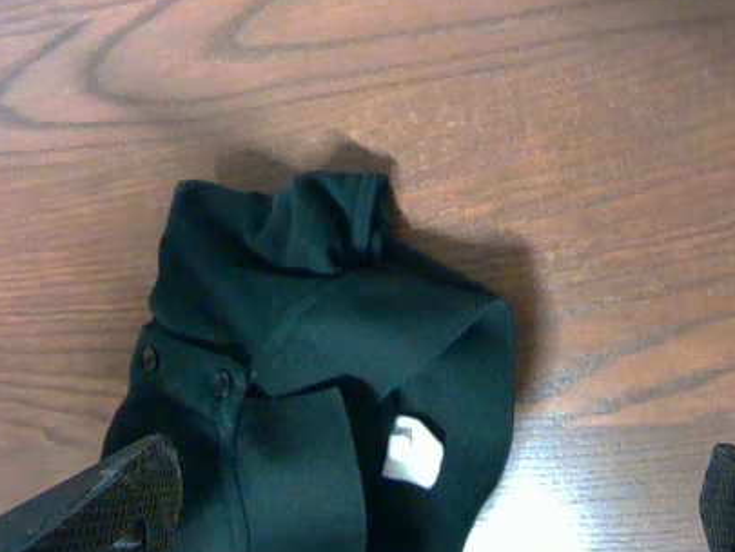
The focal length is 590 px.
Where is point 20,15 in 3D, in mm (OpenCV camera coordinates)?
(-246, -187, 452)

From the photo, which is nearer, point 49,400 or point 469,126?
point 469,126

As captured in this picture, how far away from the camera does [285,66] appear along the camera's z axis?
36.2cm

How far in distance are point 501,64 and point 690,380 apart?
189 millimetres

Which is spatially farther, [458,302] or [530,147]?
[530,147]

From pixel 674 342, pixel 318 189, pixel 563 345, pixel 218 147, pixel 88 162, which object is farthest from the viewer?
pixel 88 162

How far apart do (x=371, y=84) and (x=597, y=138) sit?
0.13m

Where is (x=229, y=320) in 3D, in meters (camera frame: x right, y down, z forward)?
(-0.066, 0.022, 0.300)

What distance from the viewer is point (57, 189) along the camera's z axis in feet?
1.42

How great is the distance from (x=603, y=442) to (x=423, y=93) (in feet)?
0.68

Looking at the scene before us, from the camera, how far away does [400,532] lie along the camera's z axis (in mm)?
292

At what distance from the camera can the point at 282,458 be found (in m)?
0.28

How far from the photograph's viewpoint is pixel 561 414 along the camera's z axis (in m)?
0.29

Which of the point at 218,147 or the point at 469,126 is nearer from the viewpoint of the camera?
the point at 469,126

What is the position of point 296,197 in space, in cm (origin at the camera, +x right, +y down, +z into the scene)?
(-3.5, -4.1, 31.0)

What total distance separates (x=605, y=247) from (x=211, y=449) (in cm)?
21.3

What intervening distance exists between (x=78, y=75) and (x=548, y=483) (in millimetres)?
402

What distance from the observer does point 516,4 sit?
306 mm

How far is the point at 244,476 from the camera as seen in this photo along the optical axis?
27.7 centimetres

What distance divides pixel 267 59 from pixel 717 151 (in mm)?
261

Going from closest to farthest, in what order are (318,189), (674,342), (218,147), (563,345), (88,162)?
(674,342) → (563,345) → (318,189) → (218,147) → (88,162)

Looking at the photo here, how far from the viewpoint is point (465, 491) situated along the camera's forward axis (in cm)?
28.6

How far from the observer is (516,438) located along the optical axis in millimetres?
299
